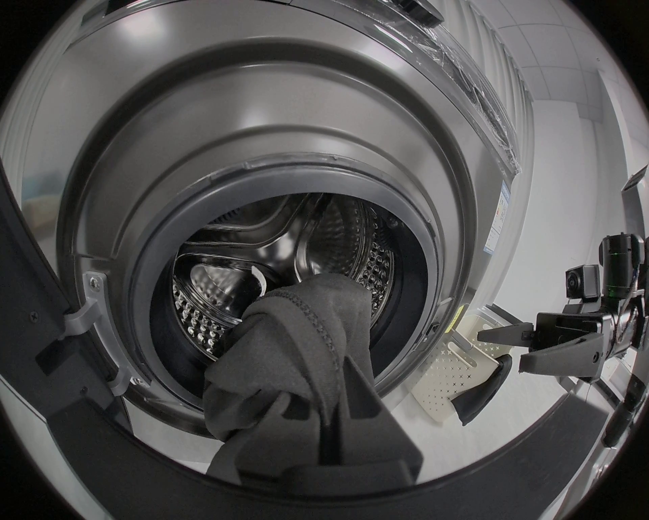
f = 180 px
- From the camera's point of view, which is nearer: point column 371, row 144 or point column 208, row 120?
(A) point column 371, row 144
(B) point column 208, row 120
- (B)
- Check: point column 466, row 376 nearer than 800mm to camera?
(A) Yes
(B) No
- (A)
- Give me the range from the camera to point column 180, row 185.
(A) 43mm
(B) 74mm
- (B)
- Tell me the distance between the camera and point column 249, row 122.
(A) 111mm
(B) 78mm
- (B)
- What distance is point column 406, row 328 from the camera at?
(A) 433mm
(B) 224mm
- (B)
- does point column 310, row 230 exceed 520mm in distance from the camera
(A) Yes
(B) No
- (B)
